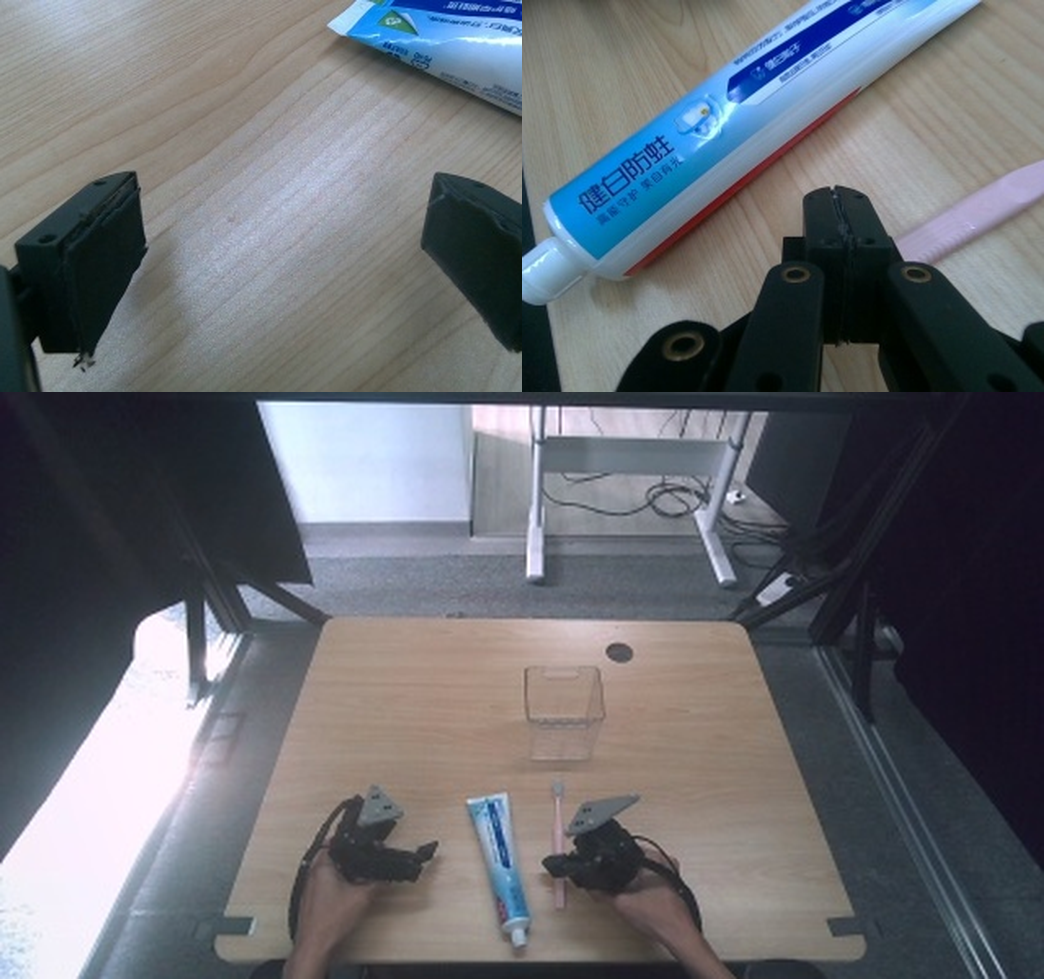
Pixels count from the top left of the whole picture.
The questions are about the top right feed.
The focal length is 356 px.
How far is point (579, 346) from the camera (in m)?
0.13
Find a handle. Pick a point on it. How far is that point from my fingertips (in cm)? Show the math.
Where the fingertips would meet: pixel (829, 216), depth ≈ 11.2 cm
Handle: pixel (1020, 191), depth ≈ 12.0 cm
Forward = object depth − fingertip depth = 12.0 − 11.2 = 0.8 cm
Right of the fingertips ≈ 6.5 cm
Down from the fingertips ≈ -0.8 cm
Total distance = √(forward² + right² + down²) = √(0.8² + 6.5² + (-0.8)²) = 6.6 cm
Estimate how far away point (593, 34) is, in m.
0.20
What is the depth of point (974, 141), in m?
0.13
